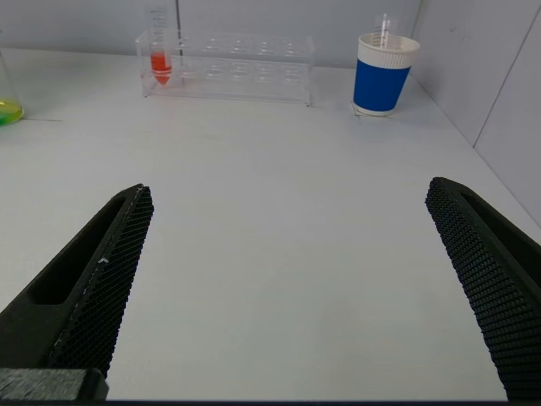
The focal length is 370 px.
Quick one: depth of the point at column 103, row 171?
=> about 36.5 centimetres
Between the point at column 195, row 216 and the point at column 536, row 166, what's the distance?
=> about 32.4 centimetres
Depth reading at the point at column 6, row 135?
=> about 40.8 centimetres
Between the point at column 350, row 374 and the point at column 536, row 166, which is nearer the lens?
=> the point at column 350, row 374
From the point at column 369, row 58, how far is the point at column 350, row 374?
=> about 38.1 centimetres
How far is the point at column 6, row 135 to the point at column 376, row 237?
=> about 41.6 centimetres
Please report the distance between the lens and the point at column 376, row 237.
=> about 31.5 centimetres
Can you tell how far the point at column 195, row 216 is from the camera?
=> about 32.0 centimetres
